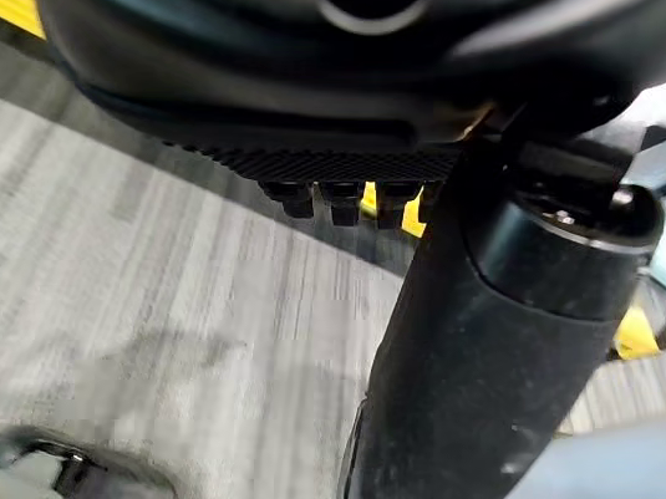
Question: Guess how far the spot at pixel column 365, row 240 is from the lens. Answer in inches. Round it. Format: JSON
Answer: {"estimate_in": 35}

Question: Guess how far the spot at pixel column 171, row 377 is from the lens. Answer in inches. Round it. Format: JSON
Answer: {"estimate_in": 22}

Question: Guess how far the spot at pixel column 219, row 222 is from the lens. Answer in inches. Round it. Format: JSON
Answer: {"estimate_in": 27}

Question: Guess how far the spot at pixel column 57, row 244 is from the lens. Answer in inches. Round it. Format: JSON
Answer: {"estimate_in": 22}

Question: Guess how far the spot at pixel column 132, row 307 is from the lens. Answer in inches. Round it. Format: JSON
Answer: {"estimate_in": 22}

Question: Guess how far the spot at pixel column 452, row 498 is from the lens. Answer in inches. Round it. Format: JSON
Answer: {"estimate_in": 3}

